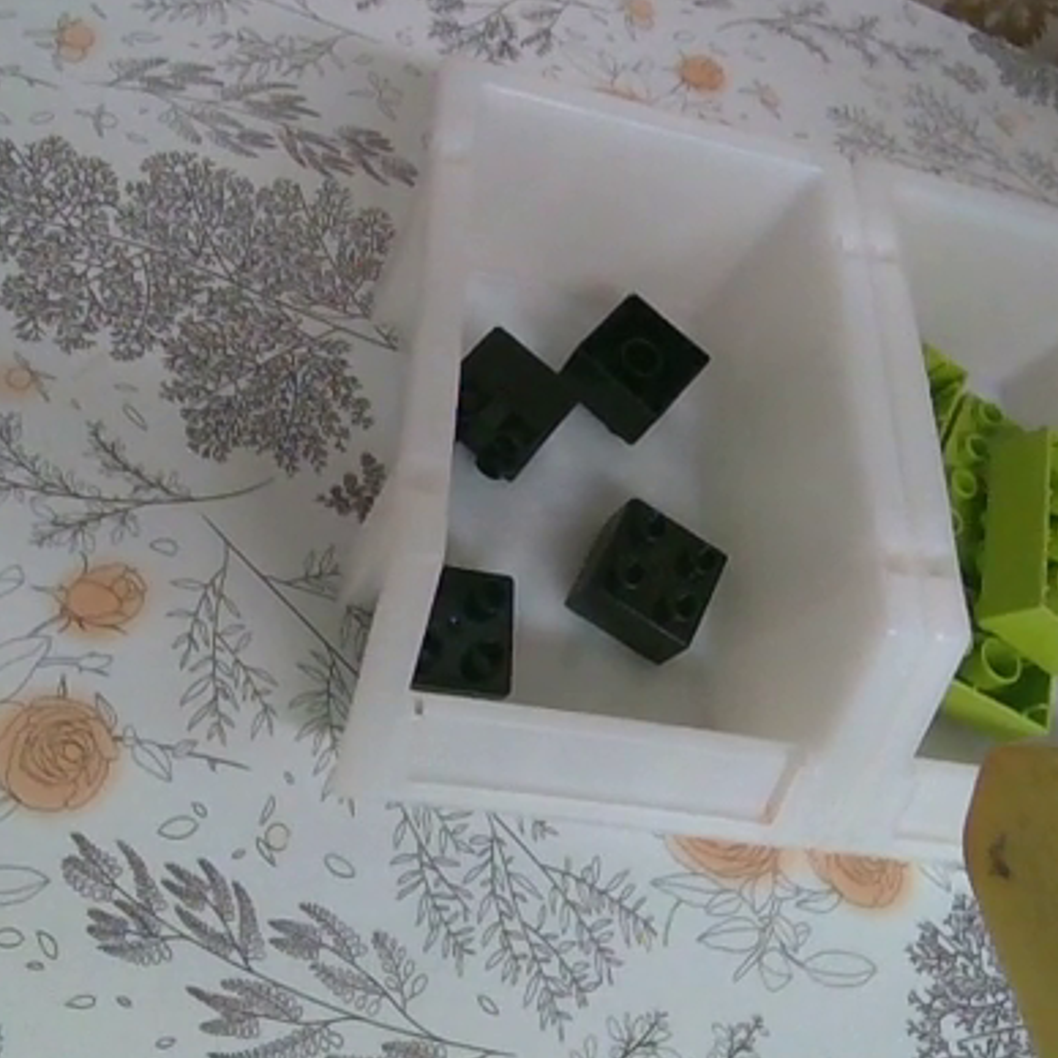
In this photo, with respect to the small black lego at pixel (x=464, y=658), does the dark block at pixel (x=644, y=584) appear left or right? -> right
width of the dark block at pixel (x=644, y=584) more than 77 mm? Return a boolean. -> false
